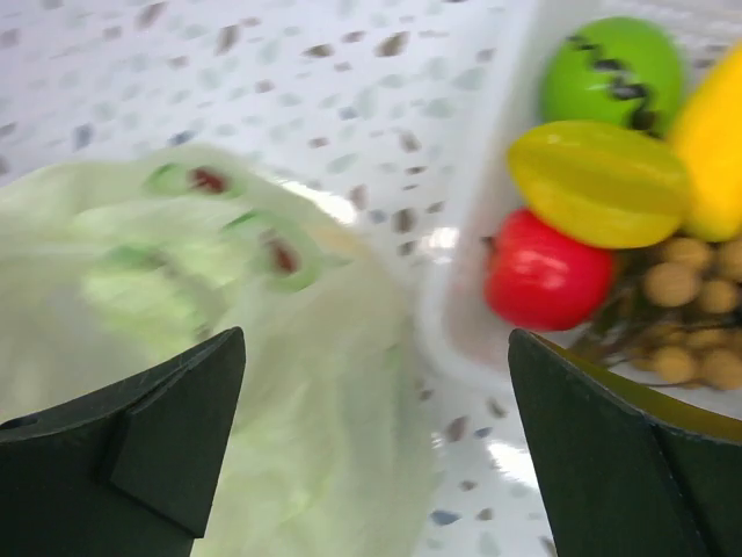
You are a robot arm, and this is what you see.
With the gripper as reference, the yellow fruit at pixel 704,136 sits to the right.
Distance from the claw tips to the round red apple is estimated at 0.14 metres.
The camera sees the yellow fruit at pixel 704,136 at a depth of 0.24 metres.
